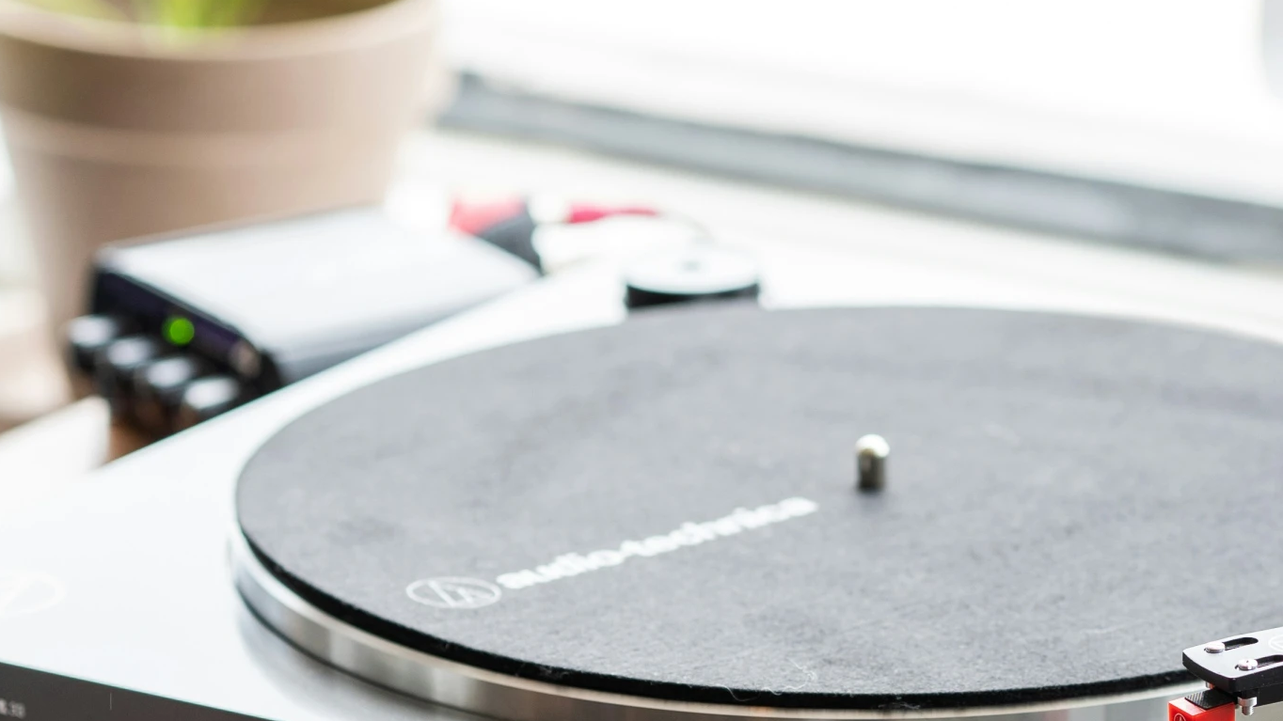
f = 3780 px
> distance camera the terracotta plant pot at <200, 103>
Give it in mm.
1211 mm
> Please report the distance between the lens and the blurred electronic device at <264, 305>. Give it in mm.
1036 mm
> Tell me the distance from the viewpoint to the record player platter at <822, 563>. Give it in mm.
812 mm
